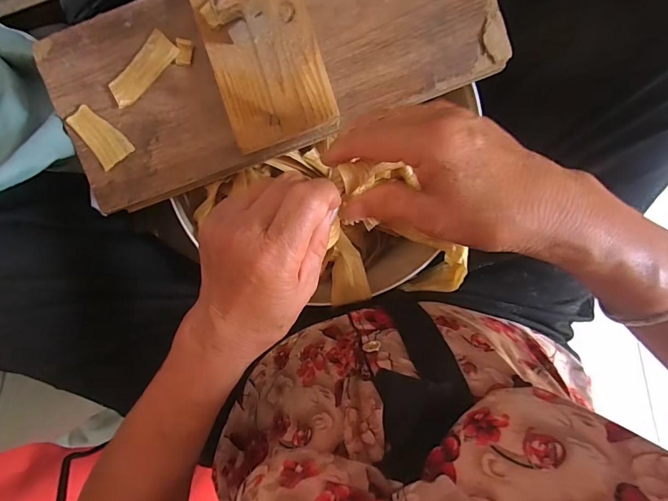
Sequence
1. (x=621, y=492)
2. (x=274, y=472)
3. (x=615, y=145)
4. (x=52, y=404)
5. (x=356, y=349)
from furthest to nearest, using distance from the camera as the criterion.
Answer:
(x=52, y=404) → (x=615, y=145) → (x=356, y=349) → (x=274, y=472) → (x=621, y=492)

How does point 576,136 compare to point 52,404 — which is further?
point 52,404

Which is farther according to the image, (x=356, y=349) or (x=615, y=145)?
(x=615, y=145)

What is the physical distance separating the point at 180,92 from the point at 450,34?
9.54 inches

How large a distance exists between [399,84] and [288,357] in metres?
0.262

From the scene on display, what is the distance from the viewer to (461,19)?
0.353 metres

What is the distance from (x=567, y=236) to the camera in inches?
8.51

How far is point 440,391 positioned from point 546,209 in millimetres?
126

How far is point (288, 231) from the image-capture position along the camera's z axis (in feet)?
0.689

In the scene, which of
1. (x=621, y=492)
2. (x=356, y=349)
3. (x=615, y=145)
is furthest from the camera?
(x=615, y=145)

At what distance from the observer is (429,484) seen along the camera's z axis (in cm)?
20.4

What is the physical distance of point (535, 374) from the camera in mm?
327

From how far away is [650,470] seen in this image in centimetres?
19.3

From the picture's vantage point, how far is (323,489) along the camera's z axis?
0.215m

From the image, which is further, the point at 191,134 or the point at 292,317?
the point at 191,134

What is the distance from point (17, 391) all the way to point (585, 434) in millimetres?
597

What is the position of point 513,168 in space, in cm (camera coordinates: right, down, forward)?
(9.3, -4.3, 21.7)

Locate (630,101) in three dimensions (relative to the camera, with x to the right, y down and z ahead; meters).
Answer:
(0.237, -0.122, 0.345)

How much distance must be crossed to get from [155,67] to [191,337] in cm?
23.9

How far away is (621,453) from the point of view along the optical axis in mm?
203

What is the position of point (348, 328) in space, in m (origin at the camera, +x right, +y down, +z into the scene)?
(0.011, 0.067, 0.350)

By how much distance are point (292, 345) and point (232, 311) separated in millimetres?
144

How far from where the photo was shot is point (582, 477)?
19.2 centimetres
